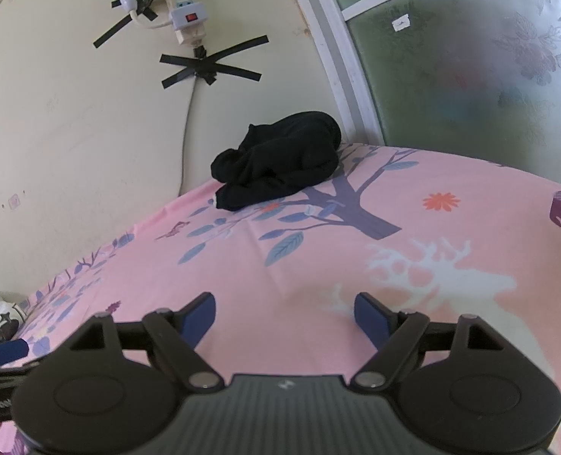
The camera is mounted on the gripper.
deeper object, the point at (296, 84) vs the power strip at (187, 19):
The point at (296, 84).
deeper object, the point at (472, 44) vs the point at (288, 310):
The point at (472, 44).
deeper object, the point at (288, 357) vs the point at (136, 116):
The point at (136, 116).
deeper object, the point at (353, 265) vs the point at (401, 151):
The point at (401, 151).
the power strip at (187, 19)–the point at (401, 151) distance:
16.7 in.
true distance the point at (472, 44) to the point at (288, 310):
15.1 in.
